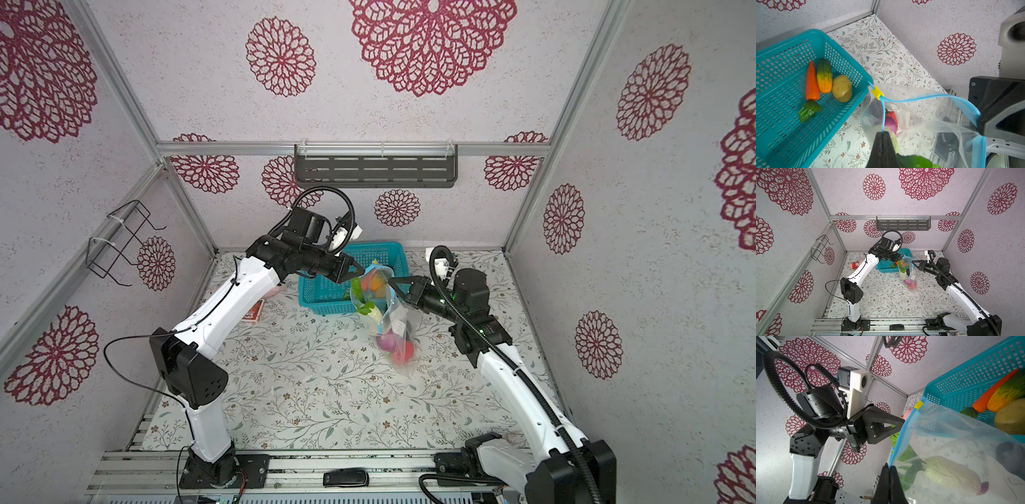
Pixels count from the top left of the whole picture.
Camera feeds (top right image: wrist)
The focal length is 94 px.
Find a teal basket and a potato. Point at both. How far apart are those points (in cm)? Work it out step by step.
Teal basket: pixel (848, 56), depth ≈ 31.7 cm
Potato: pixel (842, 87), depth ≈ 32.3 cm
Difference across the image ≈ 10.2 cm
Depth difference = 32.3 - 31.7 = 0.6 cm
Total distance = √(difference across the image² + depth difference²) = √(10.2² + 0.6²) = 10.2 cm
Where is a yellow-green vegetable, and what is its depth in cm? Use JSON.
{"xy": [824, 75], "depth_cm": 32.2}
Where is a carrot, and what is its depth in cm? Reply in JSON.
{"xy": [812, 81], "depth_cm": 31.2}
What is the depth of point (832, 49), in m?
0.33
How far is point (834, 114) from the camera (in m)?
0.33
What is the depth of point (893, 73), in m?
0.50
